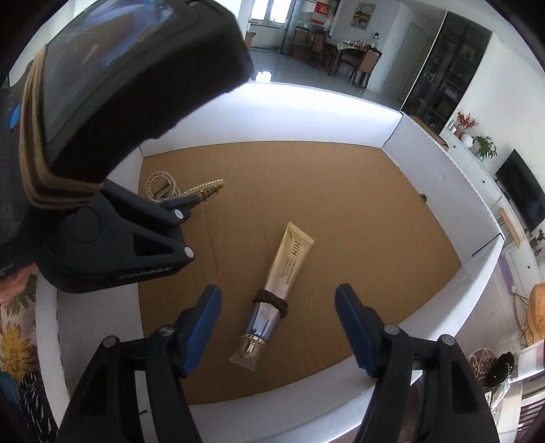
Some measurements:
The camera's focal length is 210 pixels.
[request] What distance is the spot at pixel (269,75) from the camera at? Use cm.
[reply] 227.6 cm
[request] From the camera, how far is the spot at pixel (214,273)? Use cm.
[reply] 17.3 cm
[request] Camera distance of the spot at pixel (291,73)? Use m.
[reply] 2.580 m
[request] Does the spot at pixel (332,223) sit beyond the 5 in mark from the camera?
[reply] yes
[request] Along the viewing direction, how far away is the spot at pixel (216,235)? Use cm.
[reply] 19.2 cm
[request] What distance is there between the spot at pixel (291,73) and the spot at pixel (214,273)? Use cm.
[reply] 352.7 cm
